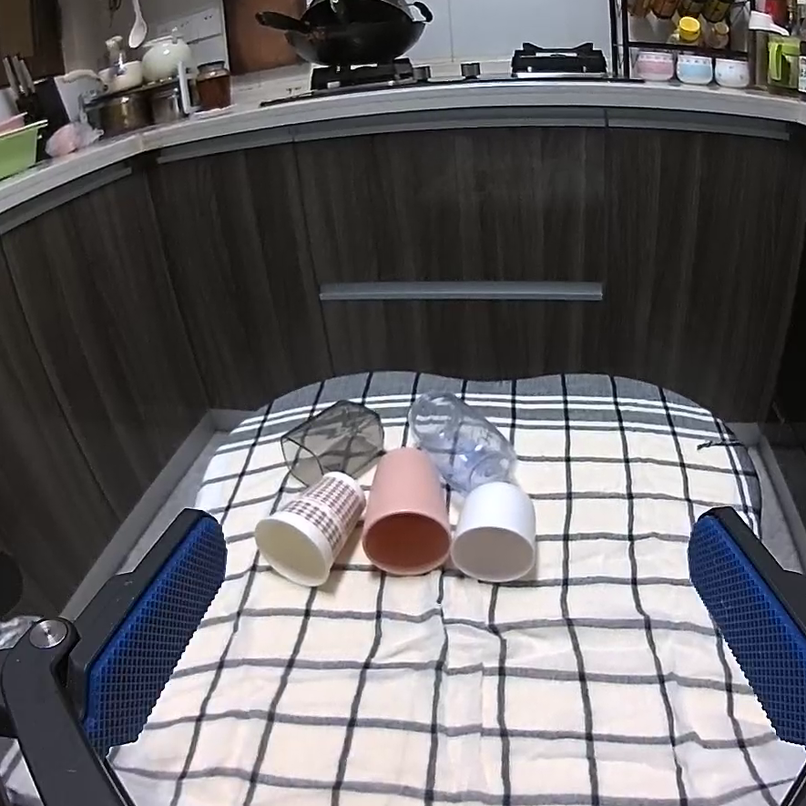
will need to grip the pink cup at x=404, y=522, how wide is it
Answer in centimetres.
6.7 cm
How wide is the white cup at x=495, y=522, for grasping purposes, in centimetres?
6.2 cm
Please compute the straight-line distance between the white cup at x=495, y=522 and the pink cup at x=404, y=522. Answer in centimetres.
8.5 cm
